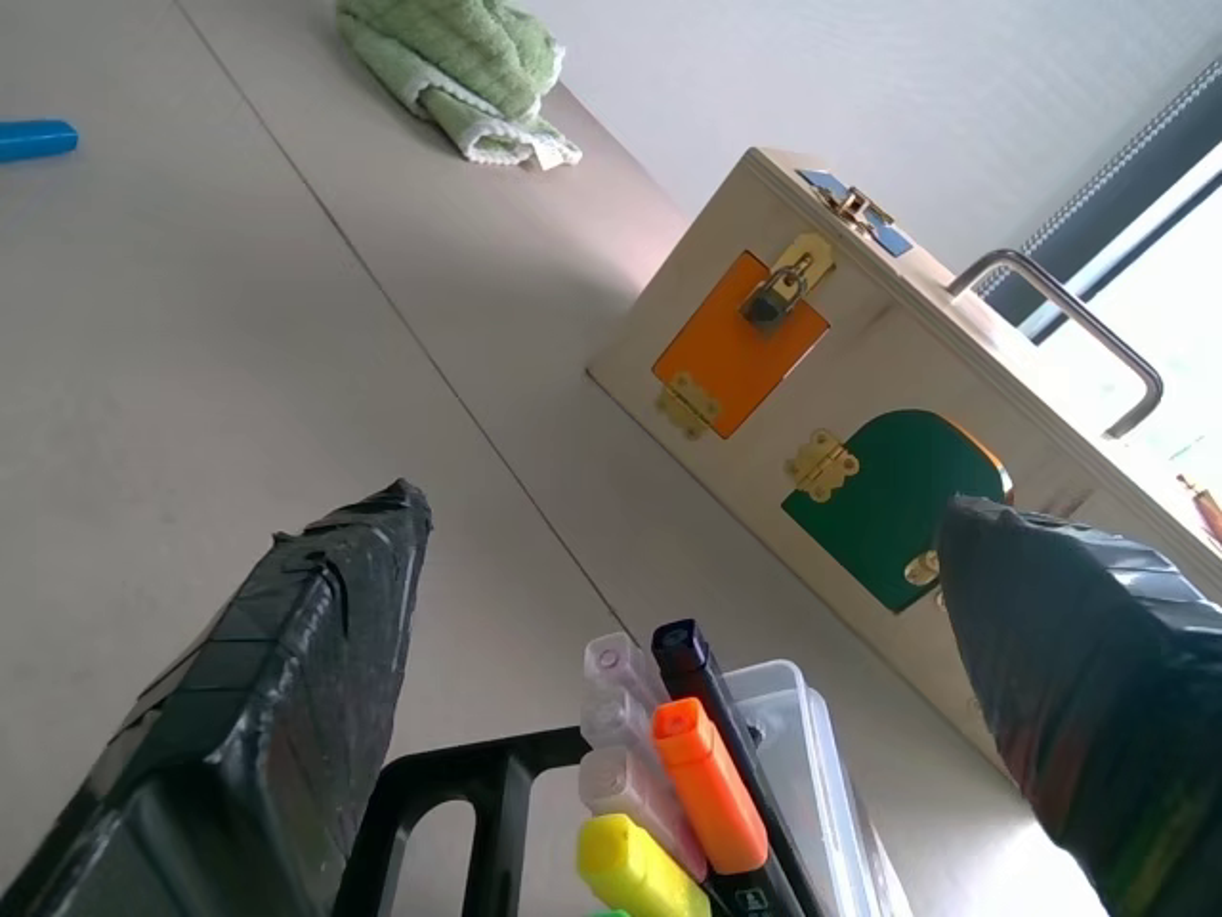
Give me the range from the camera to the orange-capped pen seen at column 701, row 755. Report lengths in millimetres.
104 millimetres

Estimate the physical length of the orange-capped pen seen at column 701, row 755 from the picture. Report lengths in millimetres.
27 millimetres

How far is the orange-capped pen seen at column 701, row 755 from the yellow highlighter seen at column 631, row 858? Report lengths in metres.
0.016 metres

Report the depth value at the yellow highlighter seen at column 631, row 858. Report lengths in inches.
3.8 inches

